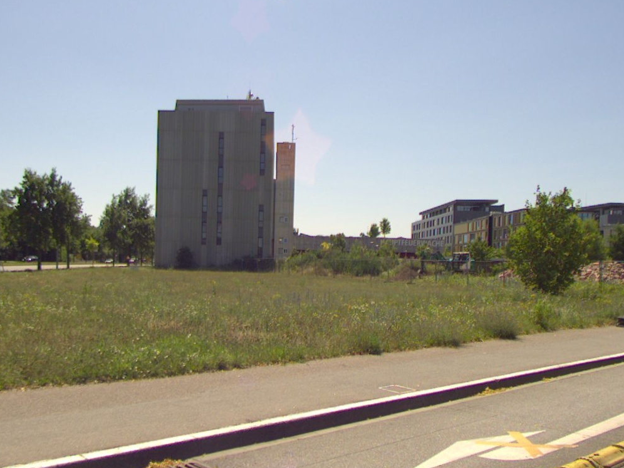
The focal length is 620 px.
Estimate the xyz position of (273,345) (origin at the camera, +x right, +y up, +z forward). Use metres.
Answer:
(-0.60, -1.63, 9.33)

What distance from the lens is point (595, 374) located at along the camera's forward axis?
9.97 metres

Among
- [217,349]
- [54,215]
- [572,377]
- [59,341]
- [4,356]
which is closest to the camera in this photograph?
[4,356]

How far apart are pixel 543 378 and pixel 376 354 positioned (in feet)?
8.00

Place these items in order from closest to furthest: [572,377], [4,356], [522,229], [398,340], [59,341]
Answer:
1. [4,356]
2. [59,341]
3. [572,377]
4. [398,340]
5. [522,229]

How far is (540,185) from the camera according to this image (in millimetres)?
32207

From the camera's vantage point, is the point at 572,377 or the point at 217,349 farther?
the point at 572,377

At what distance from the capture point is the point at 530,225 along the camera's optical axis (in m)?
31.4

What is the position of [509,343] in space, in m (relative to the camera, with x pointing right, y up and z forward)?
(3.73, -2.03, 12.24)

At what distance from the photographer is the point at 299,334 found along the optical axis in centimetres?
1071

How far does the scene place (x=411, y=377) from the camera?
8213mm

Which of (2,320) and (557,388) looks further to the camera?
(2,320)

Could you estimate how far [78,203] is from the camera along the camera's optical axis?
73943mm

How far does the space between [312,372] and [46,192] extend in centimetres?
6166

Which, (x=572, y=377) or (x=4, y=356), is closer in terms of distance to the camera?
(x=4, y=356)

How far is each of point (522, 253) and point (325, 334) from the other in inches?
933

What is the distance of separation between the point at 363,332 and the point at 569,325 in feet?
25.3

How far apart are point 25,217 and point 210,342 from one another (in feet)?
196

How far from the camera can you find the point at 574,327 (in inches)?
621

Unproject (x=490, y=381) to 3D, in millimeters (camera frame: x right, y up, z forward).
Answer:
(2358, -1899, 8486)

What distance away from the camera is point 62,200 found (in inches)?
2481

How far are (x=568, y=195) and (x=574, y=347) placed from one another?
20.9 metres

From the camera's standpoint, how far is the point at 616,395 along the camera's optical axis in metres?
8.27
